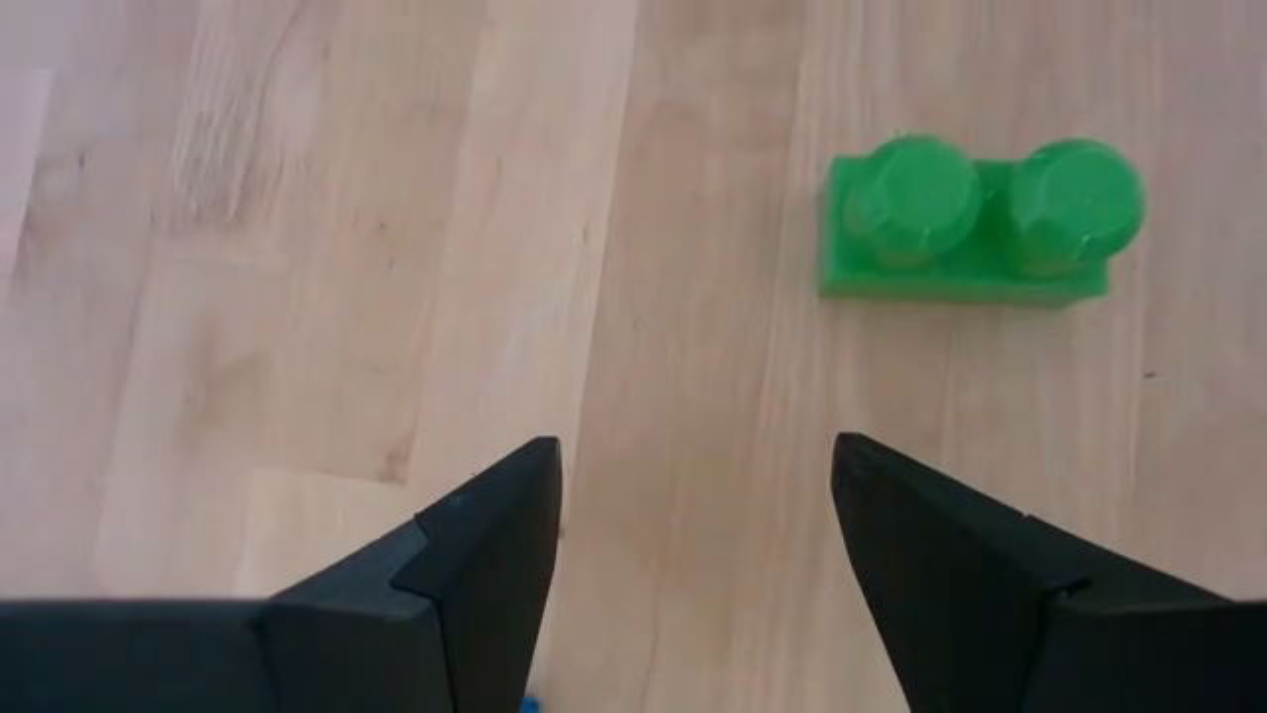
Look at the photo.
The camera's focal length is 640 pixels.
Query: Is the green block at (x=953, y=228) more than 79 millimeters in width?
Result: no
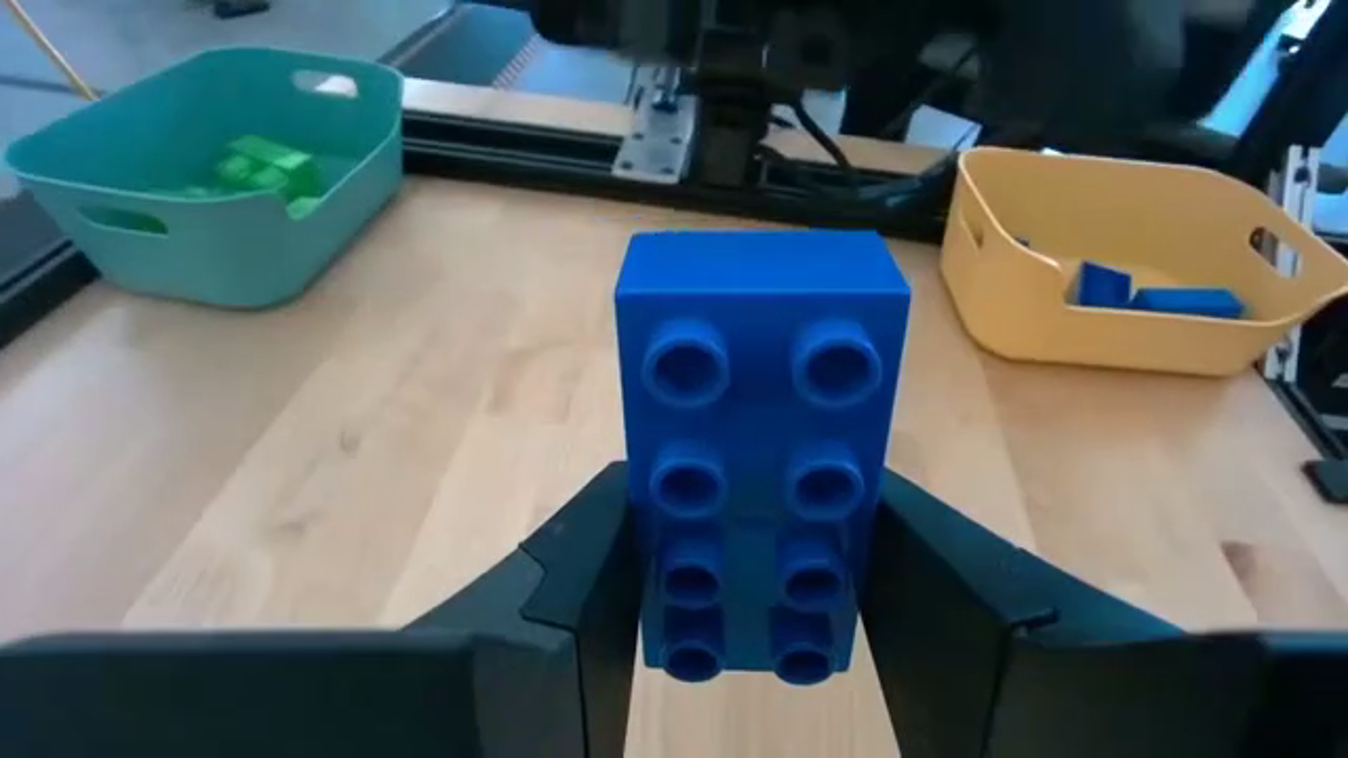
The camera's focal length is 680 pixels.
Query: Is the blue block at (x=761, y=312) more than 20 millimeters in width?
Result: yes
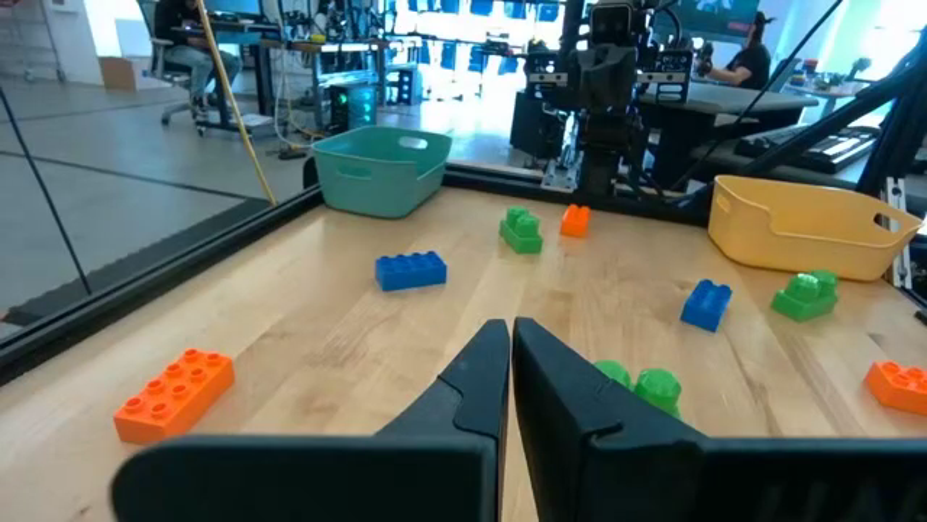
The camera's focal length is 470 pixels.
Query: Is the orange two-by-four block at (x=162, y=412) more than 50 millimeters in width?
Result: no
